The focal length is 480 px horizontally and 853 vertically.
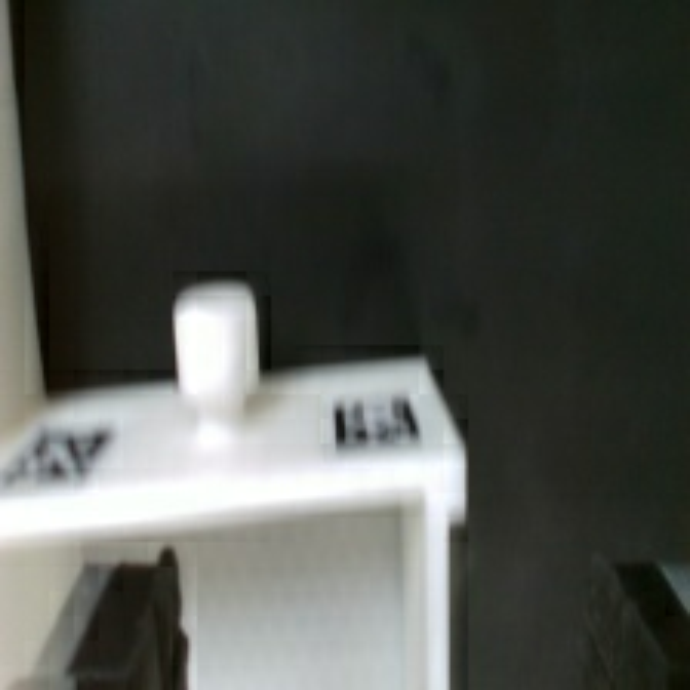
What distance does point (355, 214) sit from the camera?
0.139 meters

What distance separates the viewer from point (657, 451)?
0.510 feet

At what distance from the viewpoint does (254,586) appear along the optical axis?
150mm

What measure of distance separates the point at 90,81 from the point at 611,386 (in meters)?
0.159

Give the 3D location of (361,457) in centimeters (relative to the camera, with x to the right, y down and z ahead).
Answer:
(0.3, 1.4, 10.4)

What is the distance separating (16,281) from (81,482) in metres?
0.050

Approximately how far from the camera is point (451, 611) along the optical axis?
0.161 metres

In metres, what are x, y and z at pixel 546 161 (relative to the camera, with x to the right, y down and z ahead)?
(0.056, -0.029, 0.140)

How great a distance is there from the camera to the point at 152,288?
13.9 centimetres

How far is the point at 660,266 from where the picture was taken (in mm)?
146

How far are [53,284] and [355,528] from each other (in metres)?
0.095

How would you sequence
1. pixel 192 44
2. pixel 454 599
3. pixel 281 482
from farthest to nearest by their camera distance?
pixel 454 599
pixel 192 44
pixel 281 482

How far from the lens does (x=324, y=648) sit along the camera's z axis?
154 millimetres

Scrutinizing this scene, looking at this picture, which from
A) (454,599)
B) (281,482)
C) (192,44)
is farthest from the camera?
(454,599)

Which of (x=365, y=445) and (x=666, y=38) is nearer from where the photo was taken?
(x=365, y=445)

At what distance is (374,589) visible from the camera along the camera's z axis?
0.496 ft

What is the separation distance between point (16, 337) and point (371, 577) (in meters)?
0.107

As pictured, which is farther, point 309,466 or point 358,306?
point 358,306

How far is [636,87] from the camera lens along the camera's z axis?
138mm

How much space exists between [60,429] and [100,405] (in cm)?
1.2

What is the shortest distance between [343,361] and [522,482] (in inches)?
2.41

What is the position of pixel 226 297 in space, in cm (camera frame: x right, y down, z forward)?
(-3.0, -0.6, 11.6)
